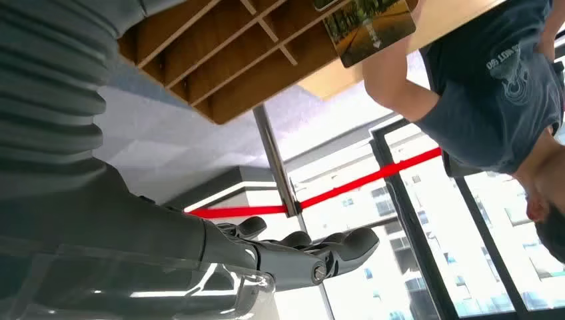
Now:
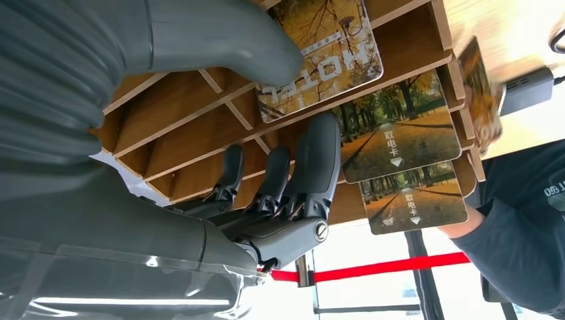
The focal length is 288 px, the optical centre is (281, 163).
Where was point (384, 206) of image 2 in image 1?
[351, 40]
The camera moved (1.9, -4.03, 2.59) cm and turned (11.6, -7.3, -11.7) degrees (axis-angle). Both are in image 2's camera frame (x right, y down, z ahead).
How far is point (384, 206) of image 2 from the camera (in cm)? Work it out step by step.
Same point in image 1: (351, 40)
Lens distortion: small
With the camera's turn undone = (351, 40) rotated by (-11.6, 7.3, 11.7) degrees = (404, 120)
Disparity in y = 120 − 206 = -86 px
Pixels from centre = 120 − 163 = -43 px
Depth = (focal length × move down − pixels from centre × move ahead) ÷ disparity = (288 × (-4.03) − (-43) × 2.59) ÷ (-86) = (-1160.64 − (-111.37)) ÷ (-86) = -1049.27 ÷ (-86) = 12.2 cm
